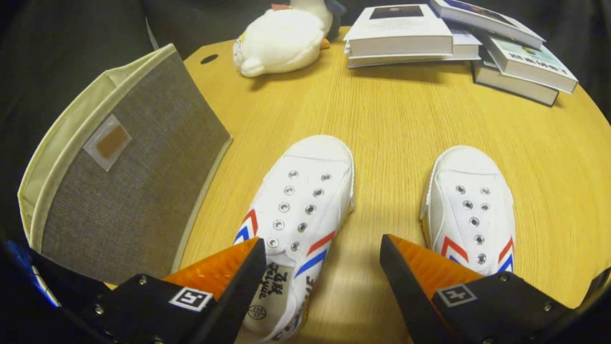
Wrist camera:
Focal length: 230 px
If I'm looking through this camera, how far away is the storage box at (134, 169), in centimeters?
Estimated at 17.6 centimeters.
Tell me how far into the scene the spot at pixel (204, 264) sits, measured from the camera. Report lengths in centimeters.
Maybe 11.1 centimeters.
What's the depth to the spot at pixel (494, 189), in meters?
The depth is 0.157 meters.
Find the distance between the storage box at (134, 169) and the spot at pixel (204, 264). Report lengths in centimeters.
approx 13.5 centimeters
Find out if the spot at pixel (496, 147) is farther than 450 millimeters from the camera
No.
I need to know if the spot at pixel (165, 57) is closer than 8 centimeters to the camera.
No.
